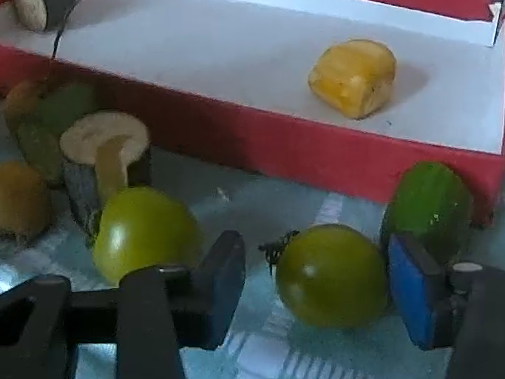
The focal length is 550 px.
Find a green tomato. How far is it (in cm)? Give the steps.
Pixel: (332, 282)
Opposite edges: (331, 224), (331, 326)
Span in pixels = 326 - 224 = 102 px
True span: about 3.1 cm
Distance = focal length * true span / span in pixels = 550 * 3.1 / 102 = 16.7 cm
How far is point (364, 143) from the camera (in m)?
0.212
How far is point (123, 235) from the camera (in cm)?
15.9
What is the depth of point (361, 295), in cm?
15.3
